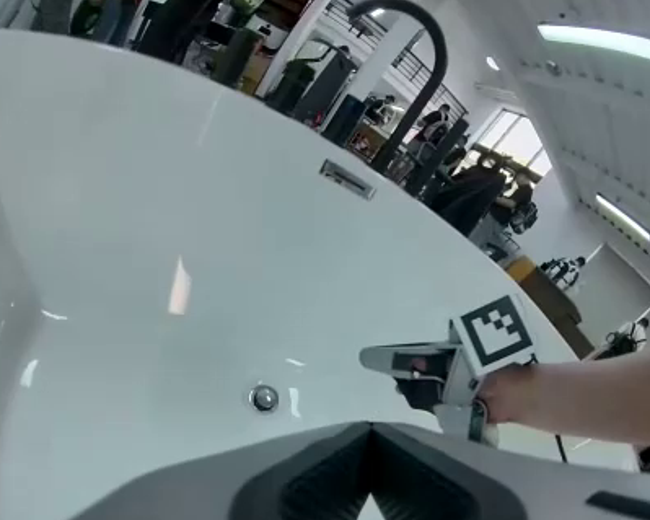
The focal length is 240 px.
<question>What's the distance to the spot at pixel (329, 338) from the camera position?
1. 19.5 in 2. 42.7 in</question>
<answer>1. 19.5 in</answer>
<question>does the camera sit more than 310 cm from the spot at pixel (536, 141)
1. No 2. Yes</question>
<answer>2. Yes</answer>
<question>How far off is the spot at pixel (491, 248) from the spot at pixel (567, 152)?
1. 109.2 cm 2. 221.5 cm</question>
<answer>2. 221.5 cm</answer>
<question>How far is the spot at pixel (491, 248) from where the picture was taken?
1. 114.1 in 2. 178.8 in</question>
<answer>1. 114.1 in</answer>
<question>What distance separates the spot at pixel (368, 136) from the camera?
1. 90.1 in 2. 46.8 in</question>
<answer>1. 90.1 in</answer>
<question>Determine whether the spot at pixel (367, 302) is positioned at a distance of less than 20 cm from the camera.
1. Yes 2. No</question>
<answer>2. No</answer>
